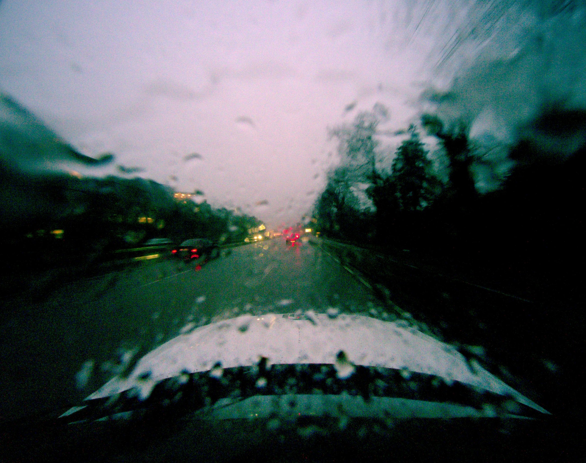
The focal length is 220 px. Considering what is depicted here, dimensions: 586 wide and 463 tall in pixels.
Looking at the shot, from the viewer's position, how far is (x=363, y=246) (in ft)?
77.7

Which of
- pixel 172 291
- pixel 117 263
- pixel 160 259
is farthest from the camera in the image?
pixel 117 263

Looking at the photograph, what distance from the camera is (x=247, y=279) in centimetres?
705

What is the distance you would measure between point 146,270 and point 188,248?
2165 mm

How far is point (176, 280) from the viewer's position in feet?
24.4

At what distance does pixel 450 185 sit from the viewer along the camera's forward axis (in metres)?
13.5

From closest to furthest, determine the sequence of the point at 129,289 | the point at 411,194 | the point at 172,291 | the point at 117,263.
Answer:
the point at 172,291 → the point at 129,289 → the point at 117,263 → the point at 411,194

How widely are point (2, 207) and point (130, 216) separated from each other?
15527mm

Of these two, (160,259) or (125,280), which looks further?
(160,259)

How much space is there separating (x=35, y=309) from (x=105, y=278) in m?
4.29

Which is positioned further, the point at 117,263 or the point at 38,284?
the point at 117,263

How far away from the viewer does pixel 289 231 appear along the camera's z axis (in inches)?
1035

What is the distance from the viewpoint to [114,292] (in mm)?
6187

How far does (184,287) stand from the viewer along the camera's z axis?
6436mm

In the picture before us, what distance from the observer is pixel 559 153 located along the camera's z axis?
49.1ft

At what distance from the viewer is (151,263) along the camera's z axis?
11475 mm

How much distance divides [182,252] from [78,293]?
5.73 m

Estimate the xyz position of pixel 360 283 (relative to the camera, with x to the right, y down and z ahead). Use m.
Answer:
(1.90, 1.58, 6.58)

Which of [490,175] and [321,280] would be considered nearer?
[321,280]

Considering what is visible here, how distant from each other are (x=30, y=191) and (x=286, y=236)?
29.6 metres

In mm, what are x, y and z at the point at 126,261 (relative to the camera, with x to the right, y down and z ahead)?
(-9903, 1793, 12742)

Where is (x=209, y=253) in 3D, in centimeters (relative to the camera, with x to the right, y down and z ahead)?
(-605, 156, 1514)

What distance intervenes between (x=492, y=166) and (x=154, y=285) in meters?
18.6
